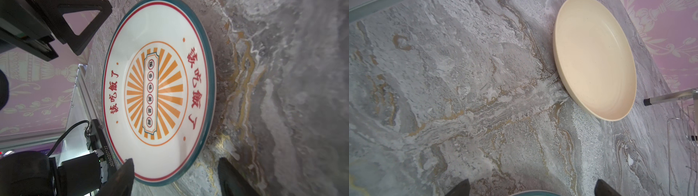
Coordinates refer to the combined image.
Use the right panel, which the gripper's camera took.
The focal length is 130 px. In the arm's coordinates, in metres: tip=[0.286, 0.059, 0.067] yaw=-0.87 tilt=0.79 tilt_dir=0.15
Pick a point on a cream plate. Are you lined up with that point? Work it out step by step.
Cream plate: pixel (594, 59)
Spot straight below the gripper: (506, 170)
Error right in the picture: about 0.162 m
Error up in the picture: about 0.169 m
Picture right, in the arm's axes = (cos(yaw), sin(yaw)) = (cos(-0.87), sin(-0.87)) = (0.645, -0.764)
Picture up, in the arm's axes = (-sin(yaw), cos(yaw)) = (0.764, 0.645)
Move = error right * picture right + error up * picture up = 0.162 * (0.645, -0.764) + 0.169 * (0.764, 0.645) = (0.234, -0.015) m
New position = tip + move = (0.286, 0.059) + (0.234, -0.015) = (0.520, 0.044) m
Distance to move = sqrt(0.234^2 + (-0.015)^2) = 0.234 m
Lined up (within 0.02 m)? 0.234 >= 0.02, so no
